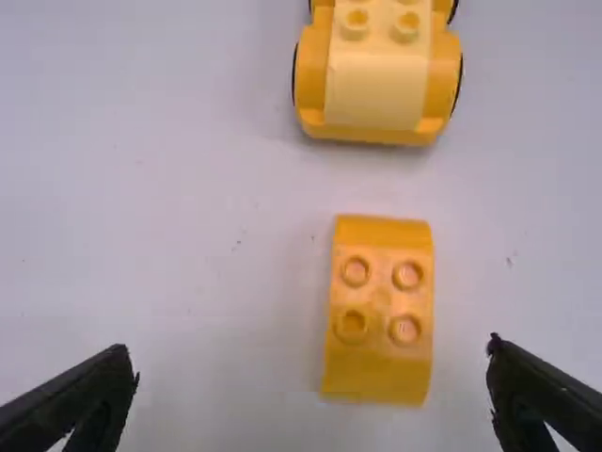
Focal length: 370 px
How big is the sideways gap from the hand to the yellow block, and which way?
[A] 2.1 cm left
[B] 2.1 cm right
B
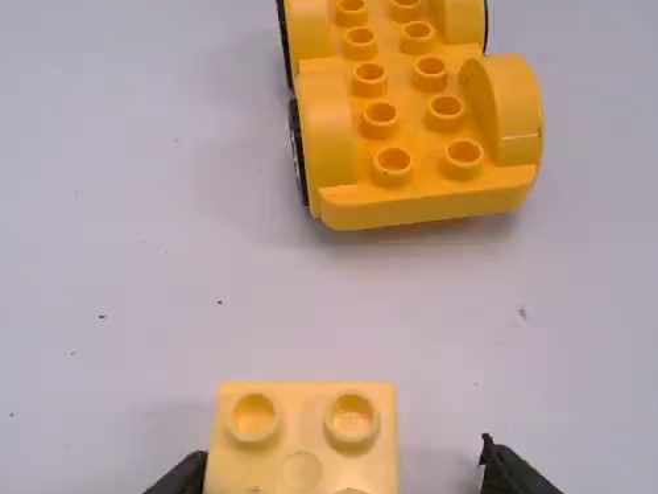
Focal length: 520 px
How big is the sideways gap from the hand to the yellow two-by-two stud block, and which way?
0.7 cm left
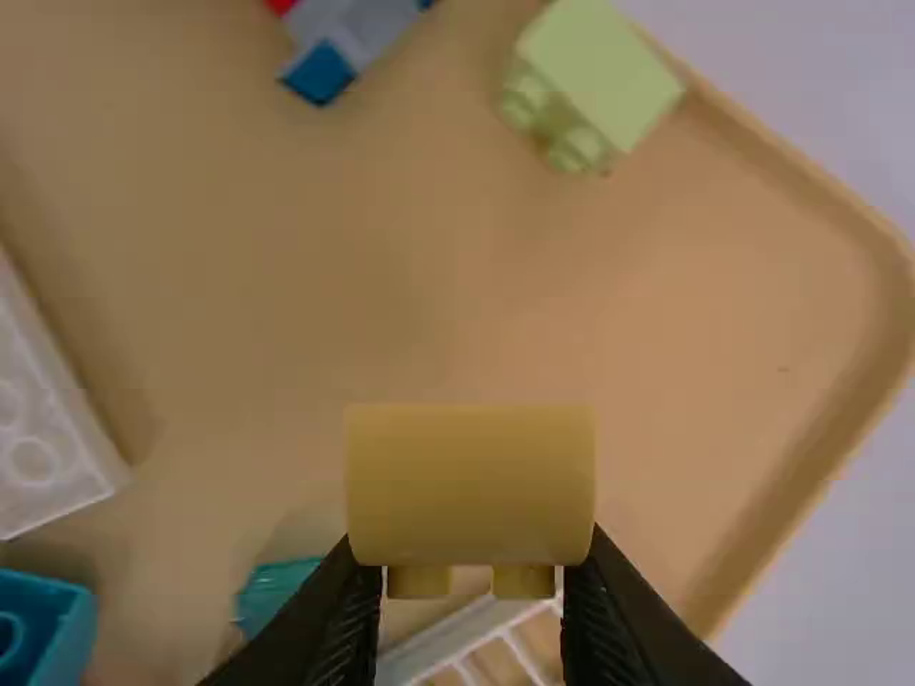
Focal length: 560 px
How big is the sideways gap from the hand to the pale green block, and which way?
[A] 2.6 cm right
[B] 2.6 cm left
A
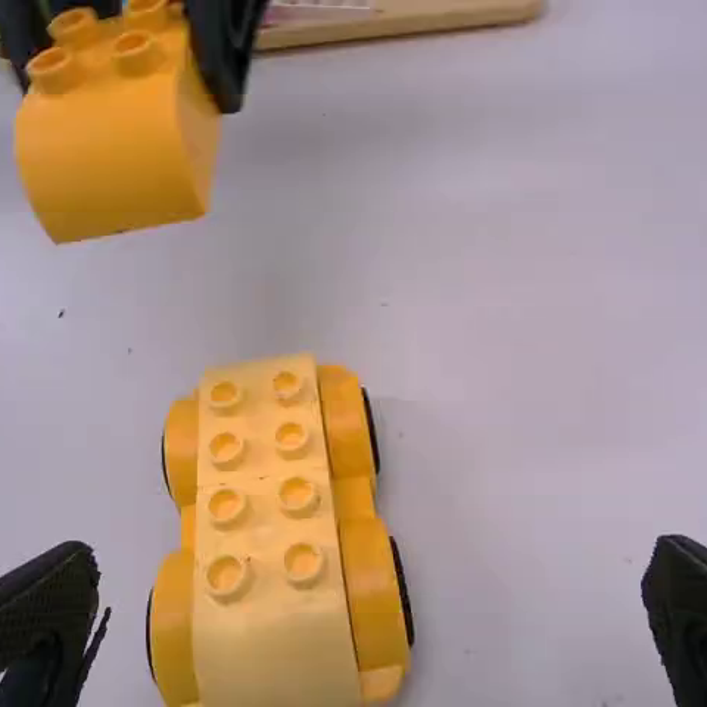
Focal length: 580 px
How big is the sideways gap from the hand to the held block at (121, 133), and which way?
[A] 4.6 cm right
[B] 4.6 cm left
B
